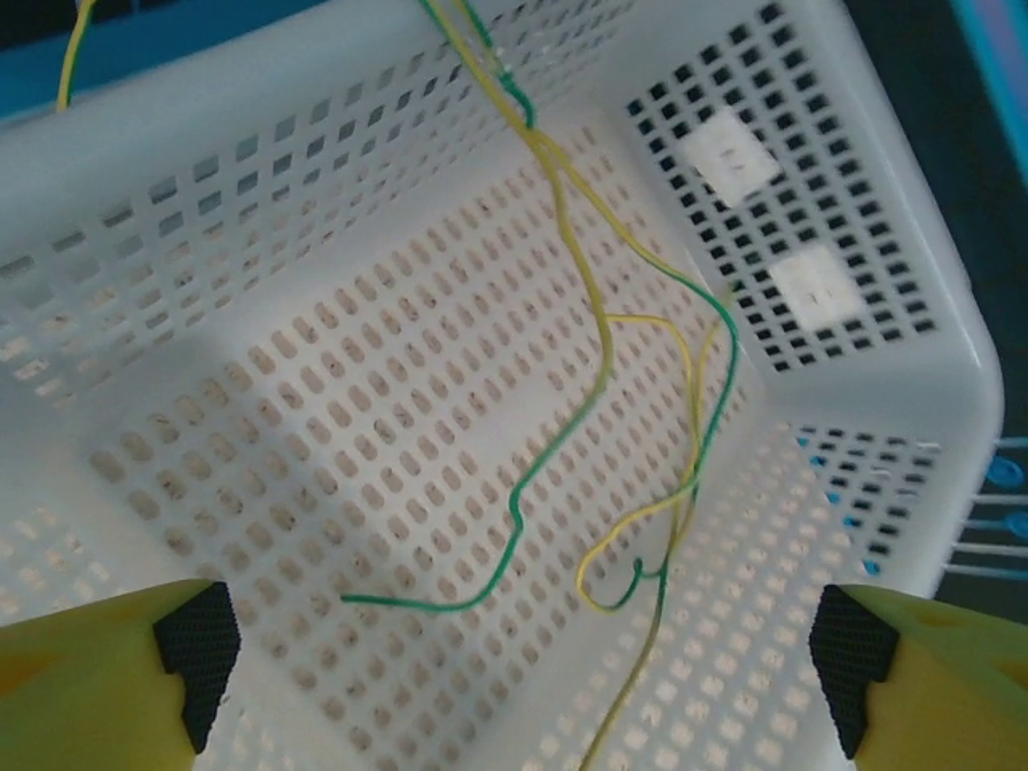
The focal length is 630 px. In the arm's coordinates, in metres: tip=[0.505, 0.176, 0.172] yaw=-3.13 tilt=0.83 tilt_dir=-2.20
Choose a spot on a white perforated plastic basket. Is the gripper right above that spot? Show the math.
White perforated plastic basket: at (297, 333)
Going straight down, the gripper lands at: (291, 539)
Error right in the image ≈ -0.002 m
Error up in the image ≈ 0.073 m
Image right, in the arm's axes = (cos(yaw), sin(yaw)) = (cos(-3.13), sin(-3.13)) = (-1.000, -0.012)
Image up, in the arm's axes = (-sin(yaw), cos(yaw)) = (0.012, -1.000)
Move = error right * image right + error up * image up = -0.002 * (-1.000, -0.012) + 0.073 * (0.012, -1.000) = (0.003, -0.073) m
Target = tip + move = (0.505, 0.176) + (0.003, -0.073) = (0.508, 0.103) m
Length of the move = sqrt(0.003^2 + (-0.073)^2) = 0.073 m
Lined up (within 0.02 m)? 0.073 >= 0.02, so no
